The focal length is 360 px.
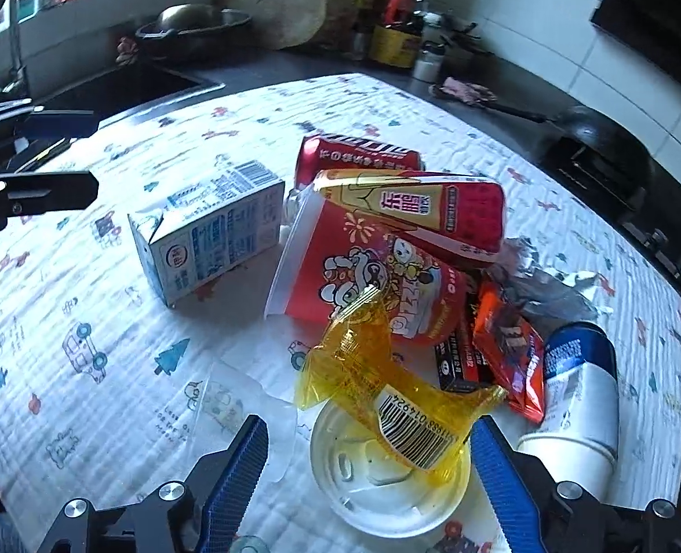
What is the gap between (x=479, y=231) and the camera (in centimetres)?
23.4

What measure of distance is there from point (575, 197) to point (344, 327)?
557 mm

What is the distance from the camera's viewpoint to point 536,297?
238 millimetres

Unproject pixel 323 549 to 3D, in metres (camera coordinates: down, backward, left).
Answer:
(0.144, -0.149, 0.012)

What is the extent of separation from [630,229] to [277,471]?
755mm

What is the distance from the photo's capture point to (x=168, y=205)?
21.5cm

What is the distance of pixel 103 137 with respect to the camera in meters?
0.394

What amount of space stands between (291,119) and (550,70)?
89.1 centimetres

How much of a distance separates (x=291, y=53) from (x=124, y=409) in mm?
880

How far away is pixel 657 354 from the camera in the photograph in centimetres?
30.5

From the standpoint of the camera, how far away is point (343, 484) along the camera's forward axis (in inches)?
6.83

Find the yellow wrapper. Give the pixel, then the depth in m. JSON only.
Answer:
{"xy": [383, 393], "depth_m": 0.147}

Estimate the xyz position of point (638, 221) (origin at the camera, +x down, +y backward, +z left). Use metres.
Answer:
(-0.160, -0.605, -0.676)

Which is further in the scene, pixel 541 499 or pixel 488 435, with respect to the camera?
pixel 488 435

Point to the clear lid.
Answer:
(389, 486)

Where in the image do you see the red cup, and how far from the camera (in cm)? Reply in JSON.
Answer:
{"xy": [367, 278], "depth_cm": 20.0}

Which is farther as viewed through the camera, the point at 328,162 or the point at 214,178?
the point at 328,162

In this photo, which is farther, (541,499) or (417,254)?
(417,254)

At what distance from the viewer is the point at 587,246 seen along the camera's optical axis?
1.357 feet

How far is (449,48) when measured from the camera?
2.499ft
